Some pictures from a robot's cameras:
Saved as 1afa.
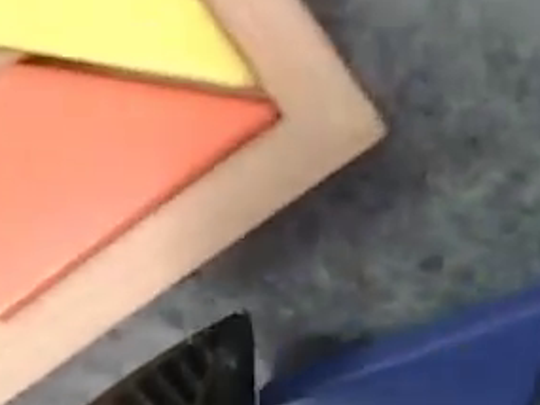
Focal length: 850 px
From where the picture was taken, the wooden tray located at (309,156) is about 0.107m away.
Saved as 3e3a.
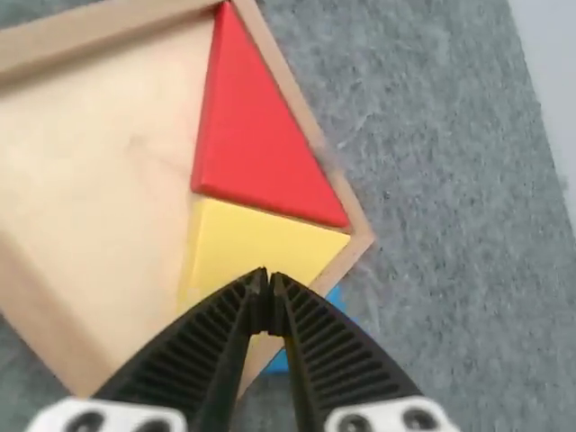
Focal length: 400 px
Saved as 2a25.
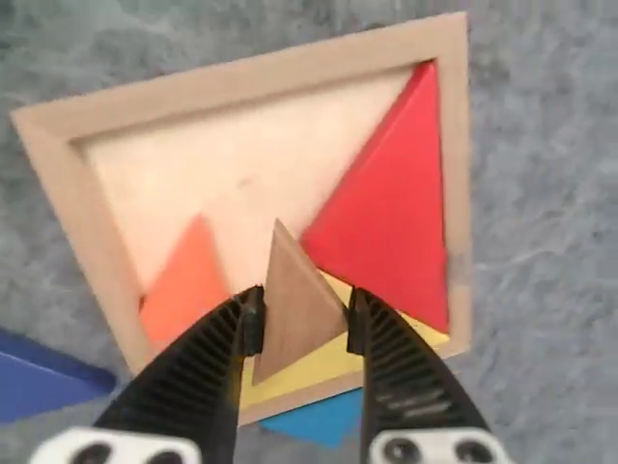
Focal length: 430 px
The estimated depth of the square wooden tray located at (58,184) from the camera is 0.113m.
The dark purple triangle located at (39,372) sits 0.131m from the camera.
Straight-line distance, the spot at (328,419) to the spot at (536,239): 0.107m.
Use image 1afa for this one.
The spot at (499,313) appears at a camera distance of 0.112m.
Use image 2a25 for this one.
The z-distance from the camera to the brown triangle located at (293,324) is 0.123m.
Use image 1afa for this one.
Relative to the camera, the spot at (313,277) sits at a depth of 0.119m.
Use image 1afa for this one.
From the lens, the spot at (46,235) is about 0.114m away.
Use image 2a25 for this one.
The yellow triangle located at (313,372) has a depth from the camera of 0.157m.
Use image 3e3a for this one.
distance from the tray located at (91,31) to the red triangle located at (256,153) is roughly 0.060m
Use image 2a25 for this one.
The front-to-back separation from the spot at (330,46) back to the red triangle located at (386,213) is 0.022m.
